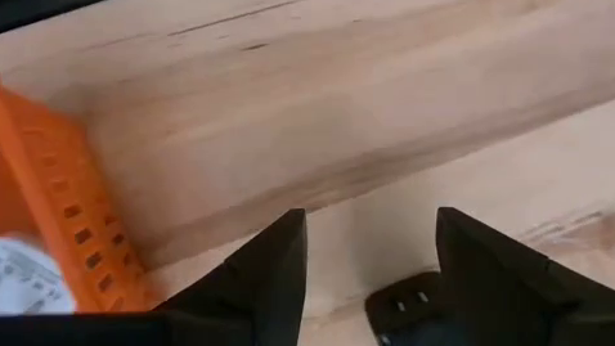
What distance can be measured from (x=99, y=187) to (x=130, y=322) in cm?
12.2

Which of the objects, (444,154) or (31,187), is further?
(444,154)

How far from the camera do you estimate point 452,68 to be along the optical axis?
156mm

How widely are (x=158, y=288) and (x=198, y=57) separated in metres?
0.09

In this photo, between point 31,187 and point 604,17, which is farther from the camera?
point 604,17

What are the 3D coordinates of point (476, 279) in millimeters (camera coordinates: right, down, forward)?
(34, 21, 81)

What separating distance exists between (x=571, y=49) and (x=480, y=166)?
0.198 feet

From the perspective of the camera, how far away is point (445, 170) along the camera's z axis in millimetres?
160

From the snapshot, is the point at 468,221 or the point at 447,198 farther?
the point at 447,198

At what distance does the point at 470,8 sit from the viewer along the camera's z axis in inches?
6.03

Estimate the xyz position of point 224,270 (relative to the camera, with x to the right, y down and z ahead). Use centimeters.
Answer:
(-1.4, 1.6, 7.3)

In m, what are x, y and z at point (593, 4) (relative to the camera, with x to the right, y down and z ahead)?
(0.115, -0.068, 0.155)

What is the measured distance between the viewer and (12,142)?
9.6cm

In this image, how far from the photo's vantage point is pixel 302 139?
157 millimetres

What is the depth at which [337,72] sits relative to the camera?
15.5 cm

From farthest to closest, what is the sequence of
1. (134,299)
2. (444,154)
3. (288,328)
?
(444,154) → (134,299) → (288,328)

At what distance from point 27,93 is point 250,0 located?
8.5cm

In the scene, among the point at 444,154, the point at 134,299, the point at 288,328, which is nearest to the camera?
the point at 288,328

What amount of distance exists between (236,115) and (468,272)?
0.10 m

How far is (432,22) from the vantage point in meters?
0.15

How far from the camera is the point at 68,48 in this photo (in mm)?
152

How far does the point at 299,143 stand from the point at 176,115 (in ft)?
0.15

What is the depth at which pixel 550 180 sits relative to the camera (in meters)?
0.16
